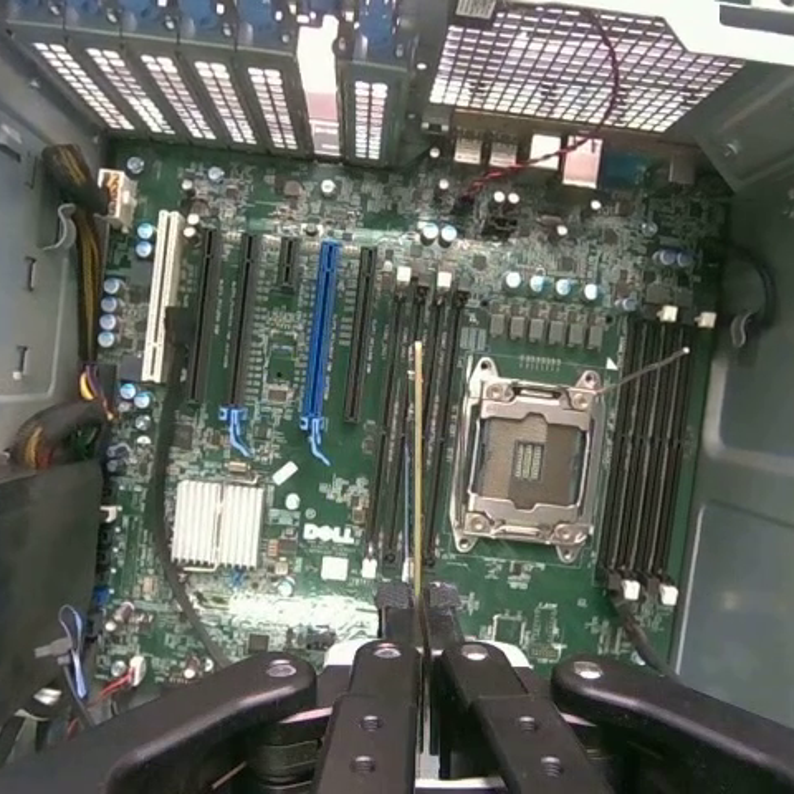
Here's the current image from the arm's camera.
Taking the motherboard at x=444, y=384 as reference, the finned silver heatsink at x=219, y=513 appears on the left side in the photo.
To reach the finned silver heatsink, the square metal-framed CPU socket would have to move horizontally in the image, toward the left.
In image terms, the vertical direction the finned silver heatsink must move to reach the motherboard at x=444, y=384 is up.
